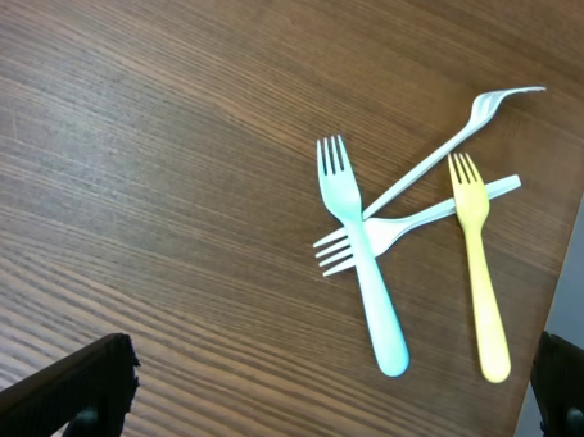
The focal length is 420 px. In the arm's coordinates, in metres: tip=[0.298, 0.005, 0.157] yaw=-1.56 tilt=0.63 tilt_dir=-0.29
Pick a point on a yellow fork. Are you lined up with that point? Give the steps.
Yellow fork: pixel (467, 182)
Where the gripper would land if lowered vertically: (276, 297)
Error right in the picture ≈ 0.130 m
Error up in the picture ≈ 0.078 m
Picture right, in the arm's axes = (cos(yaw), sin(yaw)) = (cos(-1.56), sin(-1.56)) = (0.011, -1.000)
Picture up, in the arm's axes = (-sin(yaw), cos(yaw)) = (1.000, 0.011)
Move = error right · picture right + error up · picture up = 0.130 · (0.011, -1.000) + 0.078 · (1.000, 0.011) = (0.079, -0.129) m
New position = tip + move = (0.298, 0.005) + (0.079, -0.129) = (0.377, -0.124) m
Distance to move = √(0.079² + (-0.129)²) = 0.151 m
Lined up (within 0.02 m)? 0.151 ≥ 0.02, so no
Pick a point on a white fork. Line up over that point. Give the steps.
White fork: pixel (384, 230)
Where the gripper would land if lowered vertically: (276, 297)
Error right in the picture ≈ 0.067 m
Error up in the picture ≈ 0.043 m
Picture right, in the arm's axes = (cos(yaw), sin(yaw)) = (cos(-1.56), sin(-1.56)) = (0.011, -1.000)
Picture up, in the arm's axes = (-sin(yaw), cos(yaw)) = (1.000, 0.011)
Move = error right · picture right + error up · picture up = 0.067 · (0.011, -1.000) + 0.043 · (1.000, 0.011) = (0.044, -0.067) m
New position = tip + move = (0.298, 0.005) + (0.044, -0.067) = (0.342, -0.062) m
Distance to move = √(0.044² + (-0.067)²) = 0.080 m
Lined up to begin with (within 0.02 m)? 0.080 ≥ 0.02, so no
